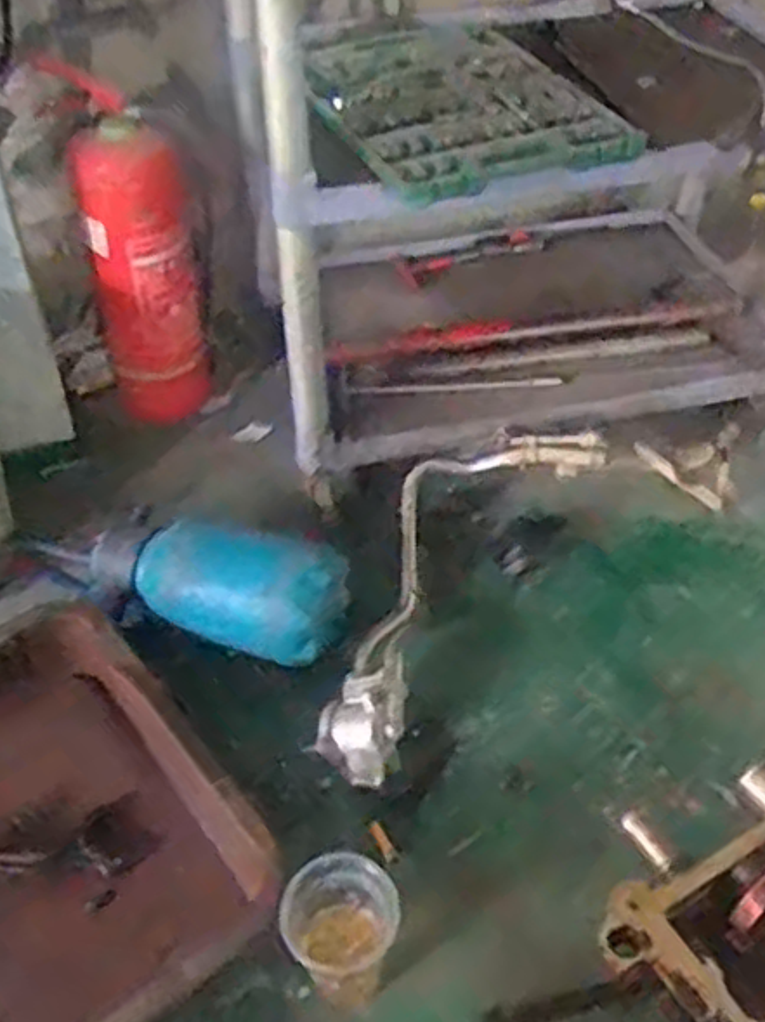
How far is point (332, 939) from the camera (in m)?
0.812
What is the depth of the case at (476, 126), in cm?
115.3
